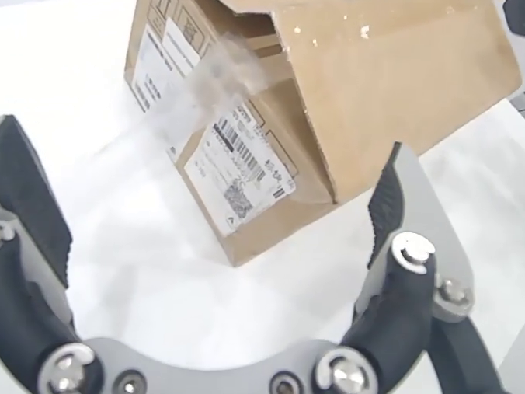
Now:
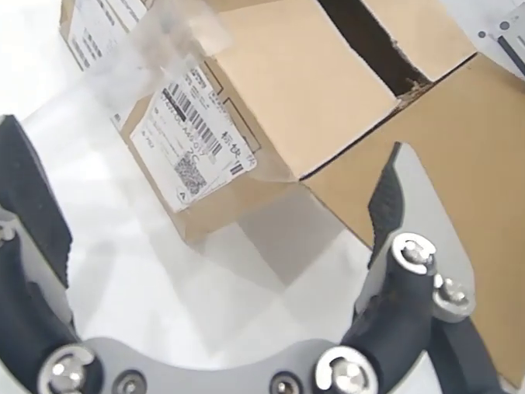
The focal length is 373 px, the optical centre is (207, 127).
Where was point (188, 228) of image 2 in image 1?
[236, 252]
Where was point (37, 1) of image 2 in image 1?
[105, 51]
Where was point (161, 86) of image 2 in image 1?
[212, 122]
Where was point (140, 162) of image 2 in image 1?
[193, 190]
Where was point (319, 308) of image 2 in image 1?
hidden
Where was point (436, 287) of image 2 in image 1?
on the gripper
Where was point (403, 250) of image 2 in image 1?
on the gripper
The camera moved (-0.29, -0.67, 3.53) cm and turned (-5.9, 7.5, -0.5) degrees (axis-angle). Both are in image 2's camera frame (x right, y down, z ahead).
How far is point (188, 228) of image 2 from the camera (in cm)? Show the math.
In image 1: (236, 252)
Lens distortion: small
Corrected for the turn = (236, 252) rotated by (5.9, -7.5, 0.5) degrees = (186, 210)
Disparity in y = 210 - 228 = -18 px
Pixels from centre = 210 - 127 = 83 px
Depth = (focal length × move down - pixels from centre × move ahead) / disparity = (373 × (-0.67) - 83 × 3.53) / (-18) = (-249.91 - 292.99) / (-18) = -542.9 / (-18) = 30.2 cm
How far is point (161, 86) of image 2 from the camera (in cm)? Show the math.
In image 1: (212, 122)
Lens distortion: small
Corrected for the turn = (212, 122) rotated by (5.9, -7.5, 0.5) degrees = (163, 83)
Disparity in y = 83 - 86 = -3 px, too small to triangulate
Estimated depth ≈ 24.5 cm
